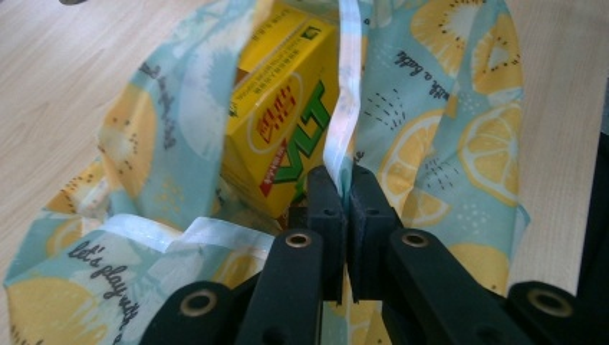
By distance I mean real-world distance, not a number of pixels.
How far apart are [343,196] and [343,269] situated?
0.84 inches

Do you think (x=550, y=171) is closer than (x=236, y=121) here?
No

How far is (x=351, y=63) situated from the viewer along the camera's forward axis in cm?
9.4

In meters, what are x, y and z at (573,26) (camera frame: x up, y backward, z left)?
(0.115, -0.244, -0.211)

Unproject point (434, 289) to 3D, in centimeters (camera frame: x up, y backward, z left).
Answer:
(-2.0, -5.4, -2.2)

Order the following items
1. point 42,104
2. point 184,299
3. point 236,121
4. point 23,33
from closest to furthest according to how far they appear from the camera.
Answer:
point 184,299 < point 236,121 < point 42,104 < point 23,33

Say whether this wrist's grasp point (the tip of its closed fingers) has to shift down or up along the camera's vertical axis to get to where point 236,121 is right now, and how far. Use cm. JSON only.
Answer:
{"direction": "up", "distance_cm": 2.5}

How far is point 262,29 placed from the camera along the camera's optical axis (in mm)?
124

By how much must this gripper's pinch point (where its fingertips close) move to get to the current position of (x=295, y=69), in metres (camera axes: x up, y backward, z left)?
(0.046, -0.004, 0.013)

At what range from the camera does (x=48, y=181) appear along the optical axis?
238 mm

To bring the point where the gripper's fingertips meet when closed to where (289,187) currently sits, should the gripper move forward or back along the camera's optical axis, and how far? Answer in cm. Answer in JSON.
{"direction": "forward", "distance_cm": 5.1}

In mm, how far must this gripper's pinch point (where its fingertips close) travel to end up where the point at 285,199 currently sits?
58

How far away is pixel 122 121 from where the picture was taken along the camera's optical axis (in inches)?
4.35

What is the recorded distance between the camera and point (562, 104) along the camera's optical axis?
216 mm

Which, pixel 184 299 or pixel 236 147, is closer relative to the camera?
pixel 184 299

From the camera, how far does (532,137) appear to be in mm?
207

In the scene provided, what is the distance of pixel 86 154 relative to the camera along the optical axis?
0.245 meters

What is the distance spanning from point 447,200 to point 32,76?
378mm

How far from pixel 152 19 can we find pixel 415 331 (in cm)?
36.3

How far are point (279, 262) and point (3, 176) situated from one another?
0.296 metres

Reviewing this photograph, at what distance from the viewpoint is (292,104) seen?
128 mm

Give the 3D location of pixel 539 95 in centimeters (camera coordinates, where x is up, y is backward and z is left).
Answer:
(5.5, -22.1, -16.7)

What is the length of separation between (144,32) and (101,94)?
0.263 feet

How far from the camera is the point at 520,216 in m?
0.186

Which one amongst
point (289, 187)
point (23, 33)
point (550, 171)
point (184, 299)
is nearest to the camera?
point (184, 299)

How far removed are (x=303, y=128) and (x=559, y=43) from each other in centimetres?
23.0

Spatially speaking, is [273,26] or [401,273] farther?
[273,26]
